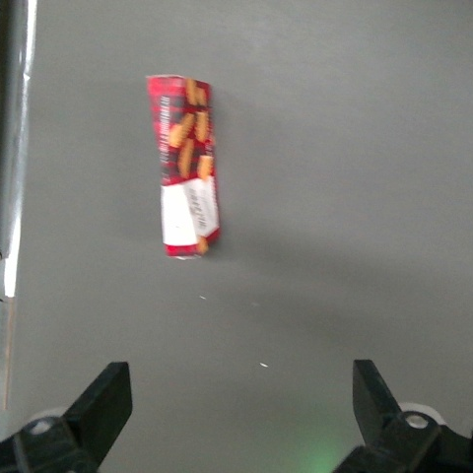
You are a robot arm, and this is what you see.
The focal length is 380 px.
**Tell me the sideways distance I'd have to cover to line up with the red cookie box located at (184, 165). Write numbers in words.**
Left by nine centimetres

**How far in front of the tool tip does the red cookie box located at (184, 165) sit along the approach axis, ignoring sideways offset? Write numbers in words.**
Thirty-two centimetres

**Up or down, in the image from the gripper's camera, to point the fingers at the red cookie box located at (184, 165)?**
Up

